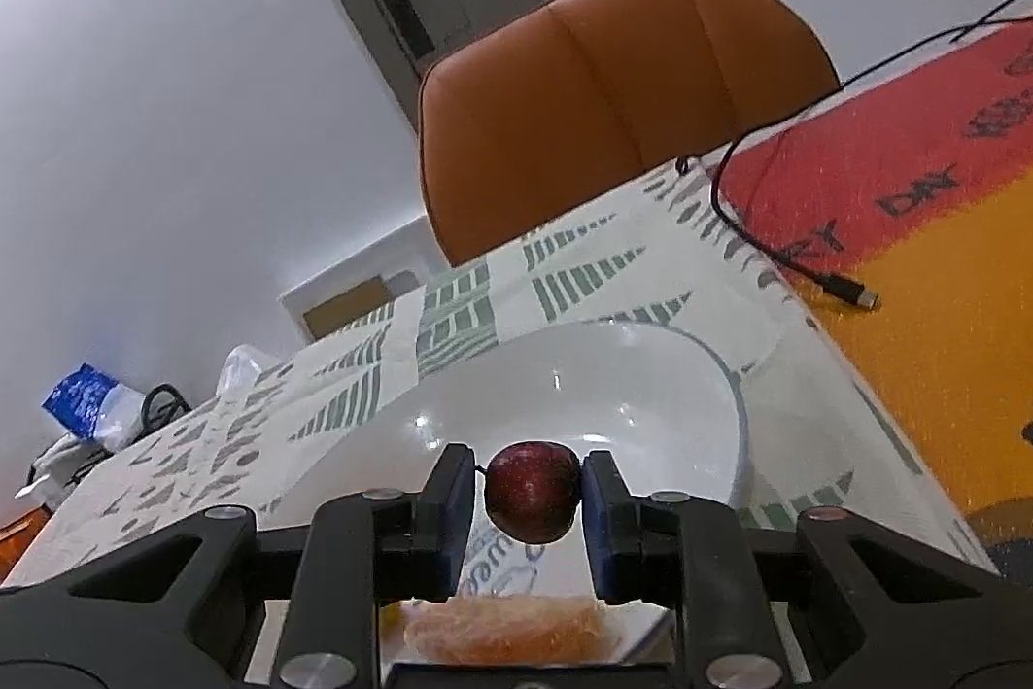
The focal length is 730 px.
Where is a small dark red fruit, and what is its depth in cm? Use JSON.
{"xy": [533, 489], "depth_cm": 12.4}
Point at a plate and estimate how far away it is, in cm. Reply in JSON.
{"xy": [667, 415], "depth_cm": 24.2}
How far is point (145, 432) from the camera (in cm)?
174.8
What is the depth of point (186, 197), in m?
1.719
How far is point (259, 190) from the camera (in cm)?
172.7
